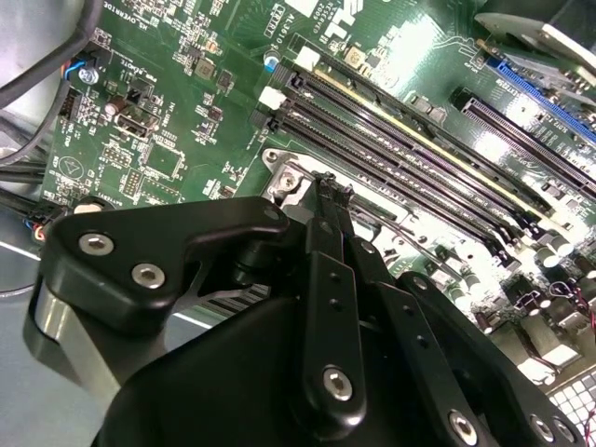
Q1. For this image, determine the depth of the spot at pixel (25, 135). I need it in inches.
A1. 7.6 in

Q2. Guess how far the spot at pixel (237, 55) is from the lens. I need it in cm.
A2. 15.5 cm

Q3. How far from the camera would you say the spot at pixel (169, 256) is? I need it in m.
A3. 0.079 m

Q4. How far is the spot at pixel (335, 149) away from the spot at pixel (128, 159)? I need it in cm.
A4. 10.2 cm

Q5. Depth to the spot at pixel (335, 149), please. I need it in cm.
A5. 17.1 cm

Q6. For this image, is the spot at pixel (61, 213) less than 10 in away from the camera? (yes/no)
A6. yes

